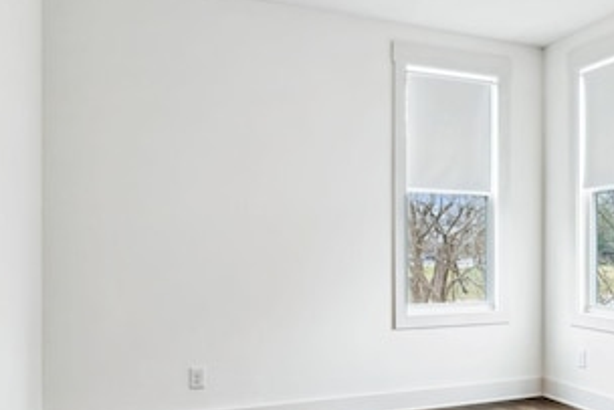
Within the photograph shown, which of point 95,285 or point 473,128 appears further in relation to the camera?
point 473,128

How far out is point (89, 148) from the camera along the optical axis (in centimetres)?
418

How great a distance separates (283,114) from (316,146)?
29 centimetres

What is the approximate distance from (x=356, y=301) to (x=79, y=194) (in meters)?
1.80

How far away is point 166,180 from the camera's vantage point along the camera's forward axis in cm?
428

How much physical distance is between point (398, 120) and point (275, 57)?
3.03ft

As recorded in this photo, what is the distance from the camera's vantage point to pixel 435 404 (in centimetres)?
464

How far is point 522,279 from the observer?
4.94 meters

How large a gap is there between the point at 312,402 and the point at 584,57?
3.05 meters

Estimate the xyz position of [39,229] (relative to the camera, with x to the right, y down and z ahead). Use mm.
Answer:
(-1409, 146, 3959)

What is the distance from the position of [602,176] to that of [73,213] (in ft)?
11.1

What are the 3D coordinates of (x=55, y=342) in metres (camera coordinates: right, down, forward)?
(-1.37, 0.78, 4.03)

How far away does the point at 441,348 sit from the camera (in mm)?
4710

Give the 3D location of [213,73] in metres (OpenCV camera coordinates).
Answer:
(-0.55, -0.80, 4.40)

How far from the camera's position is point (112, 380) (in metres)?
4.09

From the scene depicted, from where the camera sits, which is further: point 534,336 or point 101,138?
point 534,336

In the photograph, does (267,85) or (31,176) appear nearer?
(31,176)

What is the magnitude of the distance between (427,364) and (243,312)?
1.37m

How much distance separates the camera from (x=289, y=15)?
4567 millimetres

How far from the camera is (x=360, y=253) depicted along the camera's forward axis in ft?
15.1

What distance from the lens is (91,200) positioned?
164 inches
